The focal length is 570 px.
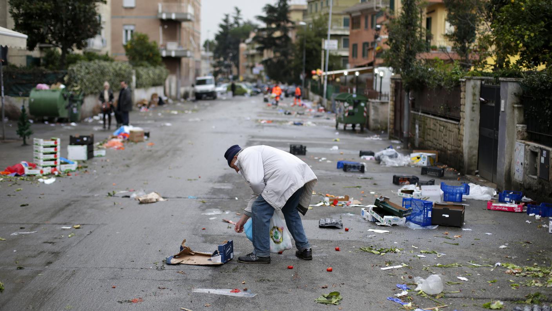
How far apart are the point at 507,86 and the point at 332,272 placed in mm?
6910

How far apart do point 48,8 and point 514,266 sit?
25787mm

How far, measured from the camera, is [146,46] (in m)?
49.3

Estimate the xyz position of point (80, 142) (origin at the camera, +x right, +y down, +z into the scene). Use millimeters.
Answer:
(-5098, -342, 14969)

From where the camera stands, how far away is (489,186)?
1209 cm

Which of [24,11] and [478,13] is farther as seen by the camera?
[24,11]

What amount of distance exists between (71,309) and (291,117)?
29025 mm

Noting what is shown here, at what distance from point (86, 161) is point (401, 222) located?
924cm

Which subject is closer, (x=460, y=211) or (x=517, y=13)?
(x=460, y=211)

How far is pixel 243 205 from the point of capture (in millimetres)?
9977

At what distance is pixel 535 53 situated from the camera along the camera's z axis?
40.3 ft

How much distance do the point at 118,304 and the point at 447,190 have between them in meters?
6.94

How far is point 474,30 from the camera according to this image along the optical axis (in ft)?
80.3

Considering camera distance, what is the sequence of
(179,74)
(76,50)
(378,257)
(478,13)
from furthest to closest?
(179,74), (76,50), (478,13), (378,257)

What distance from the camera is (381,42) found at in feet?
159

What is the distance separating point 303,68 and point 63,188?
63.3 meters

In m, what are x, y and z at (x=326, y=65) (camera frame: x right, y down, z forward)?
(4.12, -7.35, 47.00)

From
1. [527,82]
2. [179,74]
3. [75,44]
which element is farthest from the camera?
[179,74]

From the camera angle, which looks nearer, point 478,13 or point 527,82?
point 527,82

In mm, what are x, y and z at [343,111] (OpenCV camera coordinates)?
(3009, -1956, 25734)

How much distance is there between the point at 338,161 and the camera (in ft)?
49.3

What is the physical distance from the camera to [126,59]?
6009 cm

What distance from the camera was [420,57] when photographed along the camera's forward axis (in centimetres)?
2098
